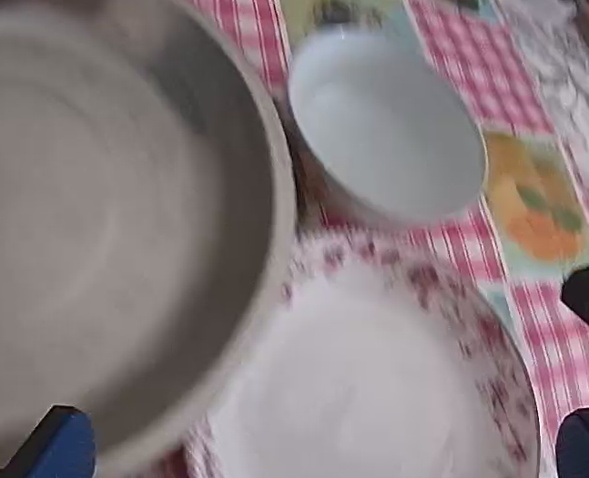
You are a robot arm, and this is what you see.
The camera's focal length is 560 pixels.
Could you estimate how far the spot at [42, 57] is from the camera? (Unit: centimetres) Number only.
22.3

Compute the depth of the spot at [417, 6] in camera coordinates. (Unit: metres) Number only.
0.421

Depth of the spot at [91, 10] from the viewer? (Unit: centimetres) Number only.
22.8

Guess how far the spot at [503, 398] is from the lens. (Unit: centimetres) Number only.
26.7

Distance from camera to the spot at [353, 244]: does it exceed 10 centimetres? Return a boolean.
True

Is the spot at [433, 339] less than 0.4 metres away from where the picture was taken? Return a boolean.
True

